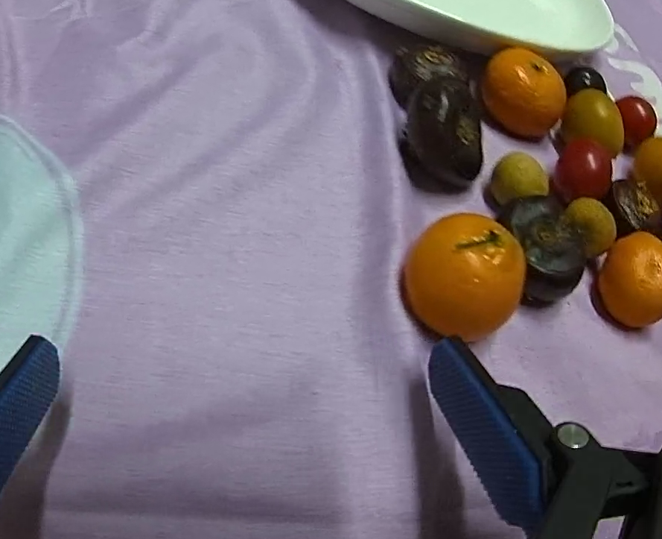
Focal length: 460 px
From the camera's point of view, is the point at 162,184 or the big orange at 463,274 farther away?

The point at 162,184

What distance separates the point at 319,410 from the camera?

13.0 centimeters

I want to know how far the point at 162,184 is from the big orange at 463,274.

11.0 centimeters

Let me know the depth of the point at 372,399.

13.4 centimeters

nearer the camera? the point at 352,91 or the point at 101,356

The point at 101,356

